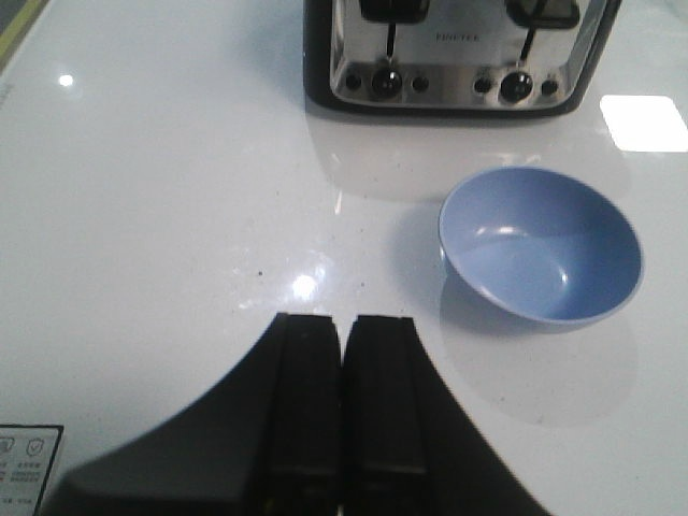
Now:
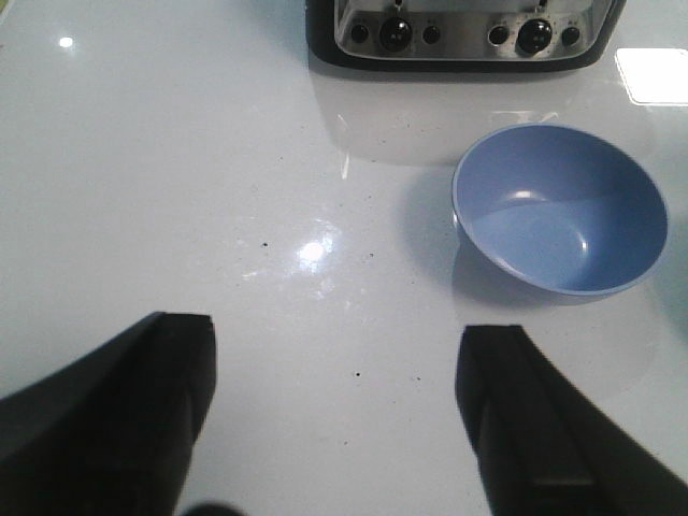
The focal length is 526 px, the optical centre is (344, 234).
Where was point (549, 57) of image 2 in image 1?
[530, 106]
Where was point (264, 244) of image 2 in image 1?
[260, 273]
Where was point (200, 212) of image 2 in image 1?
[199, 242]
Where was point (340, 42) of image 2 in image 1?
[335, 89]
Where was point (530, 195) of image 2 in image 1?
[513, 231]
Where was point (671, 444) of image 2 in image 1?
[650, 470]
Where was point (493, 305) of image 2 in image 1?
[479, 335]
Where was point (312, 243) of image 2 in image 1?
[305, 273]
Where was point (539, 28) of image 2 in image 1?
[520, 80]
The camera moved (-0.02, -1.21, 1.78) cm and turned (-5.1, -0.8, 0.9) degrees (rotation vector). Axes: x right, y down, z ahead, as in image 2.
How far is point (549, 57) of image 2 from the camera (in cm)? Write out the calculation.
Match in image 1: (530, 106)
Lens distortion: small
Corrected for the turn = (530, 106) rotated by (5.1, 0.8, -0.9) degrees = (541, 51)
Shift in x = 541 - 549 = -8 px, too small to triangulate
Depth by eye ≈ 45.0 cm
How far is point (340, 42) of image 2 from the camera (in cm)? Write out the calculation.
Match in image 1: (335, 89)
Lens distortion: small
Corrected for the turn = (335, 89) rotated by (5.1, 0.8, -0.9) degrees = (339, 37)
Shift in y = 37 - 42 = -5 px, too small to triangulate
Depth by eye ≈ 44.9 cm
